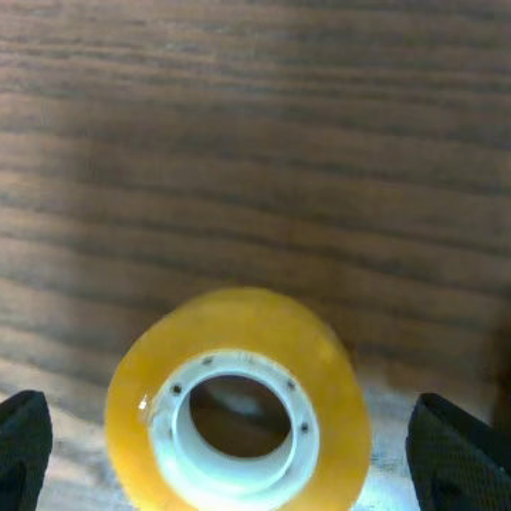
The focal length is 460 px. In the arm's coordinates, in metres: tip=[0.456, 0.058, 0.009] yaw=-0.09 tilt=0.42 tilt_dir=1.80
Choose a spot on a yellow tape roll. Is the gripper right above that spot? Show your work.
Yellow tape roll: at (242, 328)
Where the gripper would land: (230, 391)
Offset right in the picture ≈ 0.004 m
Offset up in the picture ≈ 0.019 m
Picture right, in the arm's axes = (cos(yaw), sin(yaw)) = (cos(-0.09), sin(-0.09)) = (0.996, -0.090)
Picture up, in the arm's axes = (-sin(yaw), cos(yaw)) = (0.090, 0.996)
Move = offset right × picture right + offset up × picture up = 0.004 × (0.996, -0.090) + 0.019 × (0.090, 0.996) = (0.006, 0.019) m
Goal = tip + move = (0.456, 0.058) + (0.006, 0.019) = (0.462, 0.077) m
Distance to move = √(0.006² + 0.019²) = 0.01992 m
Lined up (within 0.02 m)? 0.01992 < 0.02, so yes
